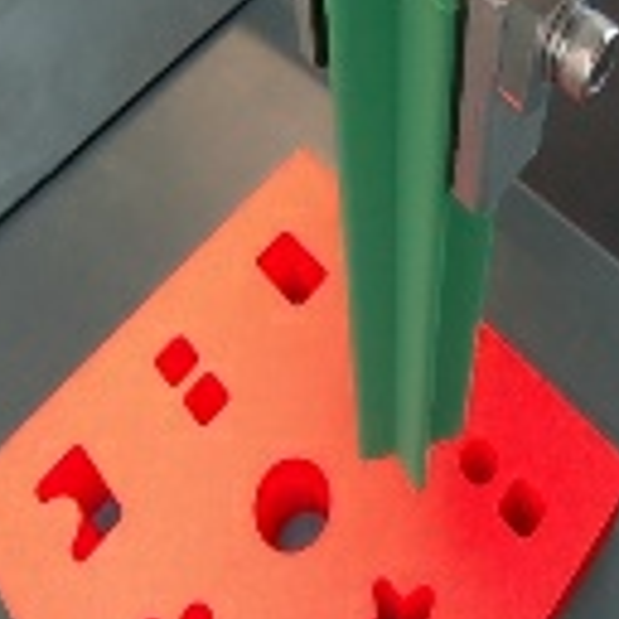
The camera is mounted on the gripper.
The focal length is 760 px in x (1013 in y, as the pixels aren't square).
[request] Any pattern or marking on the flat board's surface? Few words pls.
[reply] Cutout holes of various shapes
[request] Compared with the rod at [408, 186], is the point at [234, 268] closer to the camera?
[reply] no
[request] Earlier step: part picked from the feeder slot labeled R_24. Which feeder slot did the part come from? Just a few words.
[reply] Slot R_24
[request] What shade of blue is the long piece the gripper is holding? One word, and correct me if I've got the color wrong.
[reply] Green
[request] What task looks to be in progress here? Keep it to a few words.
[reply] Inserting a peg into a matching hole
